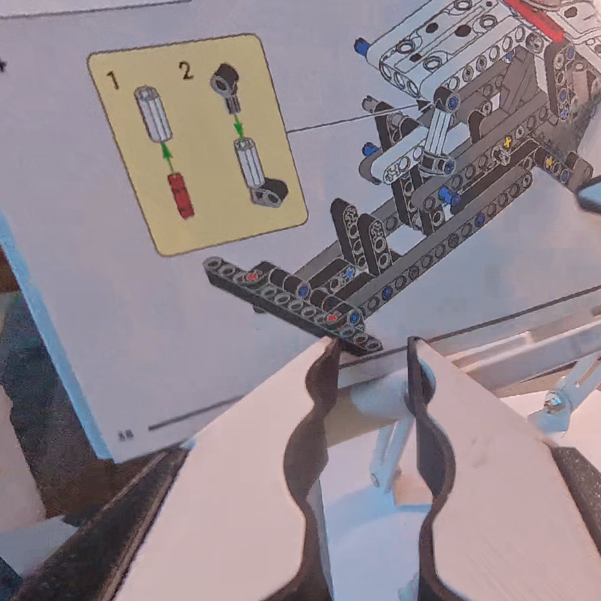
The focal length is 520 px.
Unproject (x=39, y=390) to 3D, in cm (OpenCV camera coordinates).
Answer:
(-76.9, 30.2, 169.5)

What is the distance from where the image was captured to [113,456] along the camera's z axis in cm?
13.9

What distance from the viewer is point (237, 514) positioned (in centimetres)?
7.9

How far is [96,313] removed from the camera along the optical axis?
0.456ft

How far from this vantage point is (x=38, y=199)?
13.7 centimetres

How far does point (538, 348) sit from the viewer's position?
15.6cm

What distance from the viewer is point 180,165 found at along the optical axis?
0.470ft

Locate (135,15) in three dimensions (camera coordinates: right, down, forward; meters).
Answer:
(-0.035, -0.062, 0.142)

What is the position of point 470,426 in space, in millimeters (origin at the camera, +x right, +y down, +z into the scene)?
(34, 25, 95)

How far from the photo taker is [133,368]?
0.461 feet

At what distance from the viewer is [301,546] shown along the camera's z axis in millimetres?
72

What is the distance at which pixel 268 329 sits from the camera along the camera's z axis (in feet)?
0.483
